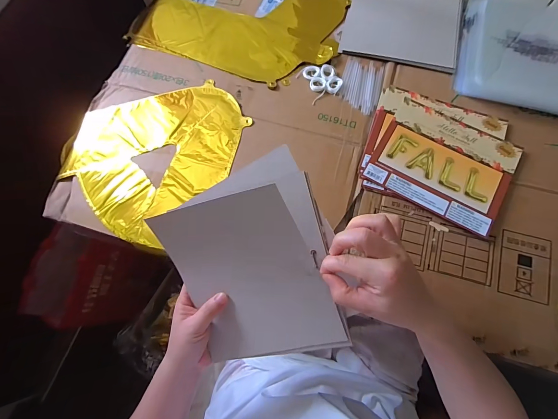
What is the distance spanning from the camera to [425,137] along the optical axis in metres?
0.453

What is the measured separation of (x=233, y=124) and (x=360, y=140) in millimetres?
213

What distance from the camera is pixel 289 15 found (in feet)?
1.784

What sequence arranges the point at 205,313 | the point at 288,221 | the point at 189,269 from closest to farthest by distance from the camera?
the point at 205,313 < the point at 189,269 < the point at 288,221

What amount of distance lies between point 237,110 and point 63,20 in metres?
0.719

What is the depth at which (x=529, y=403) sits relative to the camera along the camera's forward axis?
614 millimetres

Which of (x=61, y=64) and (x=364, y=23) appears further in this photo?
(x=61, y=64)

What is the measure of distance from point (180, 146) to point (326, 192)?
252 mm

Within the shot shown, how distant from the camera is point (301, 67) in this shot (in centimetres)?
50.8

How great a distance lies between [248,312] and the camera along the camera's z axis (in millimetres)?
420

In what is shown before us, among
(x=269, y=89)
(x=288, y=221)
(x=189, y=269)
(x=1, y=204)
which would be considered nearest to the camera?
(x=189, y=269)

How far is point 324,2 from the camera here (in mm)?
543

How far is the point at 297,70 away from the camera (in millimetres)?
507

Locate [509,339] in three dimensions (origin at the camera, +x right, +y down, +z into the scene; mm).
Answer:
(313, 177, 386)

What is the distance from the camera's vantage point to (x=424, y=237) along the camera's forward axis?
0.420 m

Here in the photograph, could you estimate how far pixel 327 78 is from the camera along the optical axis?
0.495m

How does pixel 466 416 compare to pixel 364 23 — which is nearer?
pixel 466 416

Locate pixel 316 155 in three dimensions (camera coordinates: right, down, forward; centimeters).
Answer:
(6.1, -8.6, 45.8)

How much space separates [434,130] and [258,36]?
35.8cm

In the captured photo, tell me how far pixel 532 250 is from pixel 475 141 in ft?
0.589

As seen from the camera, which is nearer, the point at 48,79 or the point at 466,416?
the point at 466,416

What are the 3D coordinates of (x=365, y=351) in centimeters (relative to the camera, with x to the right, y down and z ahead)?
(16.0, 26.3, 52.6)

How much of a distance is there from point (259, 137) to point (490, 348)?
0.450 meters
